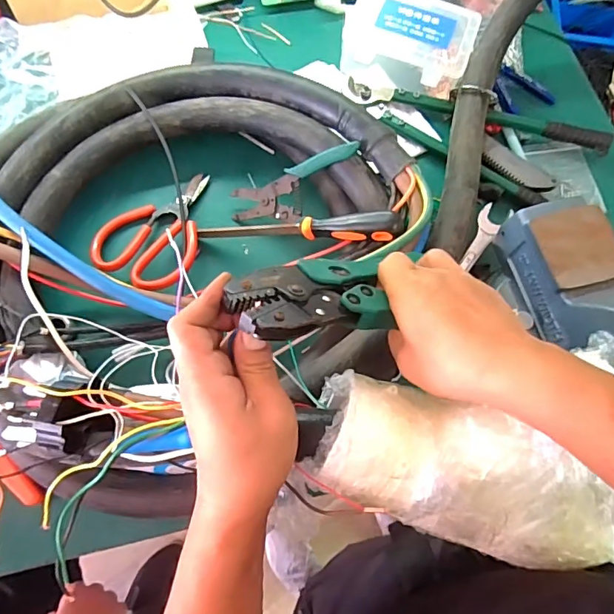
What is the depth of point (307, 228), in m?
0.51
